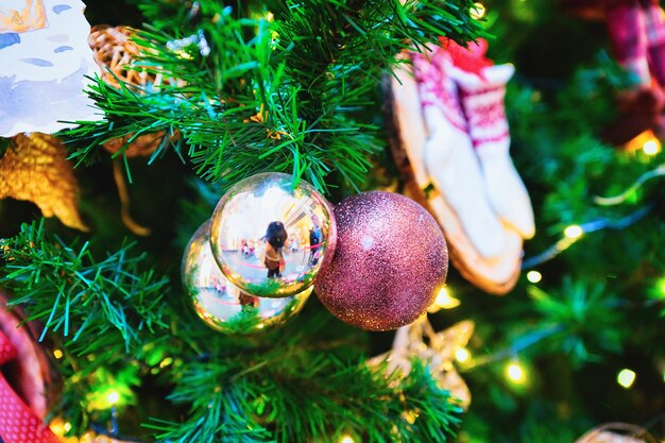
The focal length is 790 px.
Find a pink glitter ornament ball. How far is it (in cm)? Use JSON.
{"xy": [382, 261], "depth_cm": 32.9}
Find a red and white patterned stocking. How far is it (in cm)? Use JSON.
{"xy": [455, 154], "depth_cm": 42.6}
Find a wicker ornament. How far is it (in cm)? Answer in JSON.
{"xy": [128, 72], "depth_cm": 37.7}
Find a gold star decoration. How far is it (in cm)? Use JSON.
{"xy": [431, 354], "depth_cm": 45.2}
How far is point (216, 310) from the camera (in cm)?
36.4
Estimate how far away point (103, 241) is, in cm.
46.6
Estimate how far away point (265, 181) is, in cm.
31.0
